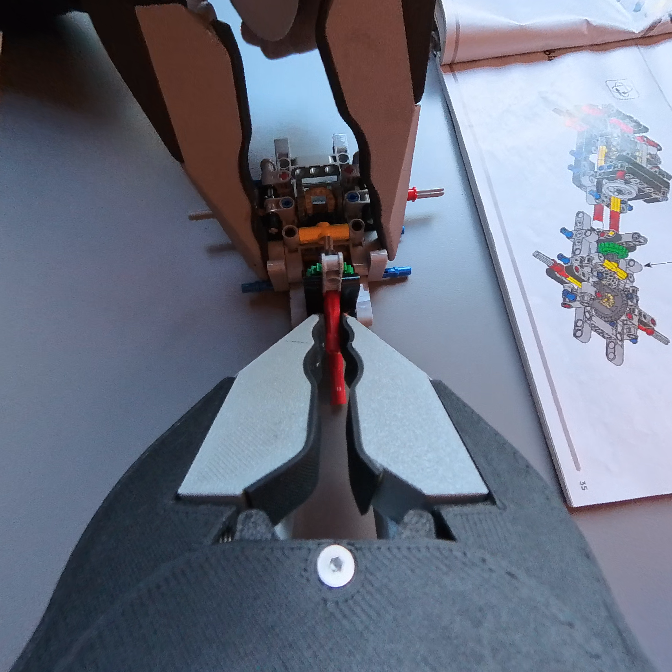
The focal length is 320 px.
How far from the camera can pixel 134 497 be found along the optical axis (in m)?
0.062

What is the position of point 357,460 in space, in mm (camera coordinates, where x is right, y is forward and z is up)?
(5, 73, -30)

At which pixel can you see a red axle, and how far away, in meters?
(334, 363), 0.143 meters

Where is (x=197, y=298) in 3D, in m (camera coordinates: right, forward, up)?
(-0.075, 0.172, 0.019)

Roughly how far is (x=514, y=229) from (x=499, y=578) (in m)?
0.174

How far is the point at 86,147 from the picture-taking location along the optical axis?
20.5 cm

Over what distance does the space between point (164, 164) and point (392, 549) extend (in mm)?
234

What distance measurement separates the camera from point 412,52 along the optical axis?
10.9 cm

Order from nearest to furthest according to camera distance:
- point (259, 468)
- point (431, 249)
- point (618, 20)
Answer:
point (259, 468)
point (431, 249)
point (618, 20)

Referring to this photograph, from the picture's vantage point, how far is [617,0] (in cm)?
20.9

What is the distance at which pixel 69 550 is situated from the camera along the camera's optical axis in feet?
0.448

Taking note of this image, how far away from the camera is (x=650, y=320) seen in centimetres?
15.7

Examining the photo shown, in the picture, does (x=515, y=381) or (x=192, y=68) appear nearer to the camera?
(x=192, y=68)

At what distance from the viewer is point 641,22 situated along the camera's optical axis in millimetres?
204

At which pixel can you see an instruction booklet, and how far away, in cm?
(569, 257), 16.8 cm

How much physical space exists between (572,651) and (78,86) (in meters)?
0.344

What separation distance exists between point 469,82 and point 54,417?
0.995 feet

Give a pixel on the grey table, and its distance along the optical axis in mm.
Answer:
[100,298], 174 mm

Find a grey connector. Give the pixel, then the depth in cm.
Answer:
[332, 275], 13.3 cm

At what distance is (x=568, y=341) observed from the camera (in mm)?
155

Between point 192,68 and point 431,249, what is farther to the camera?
point 431,249
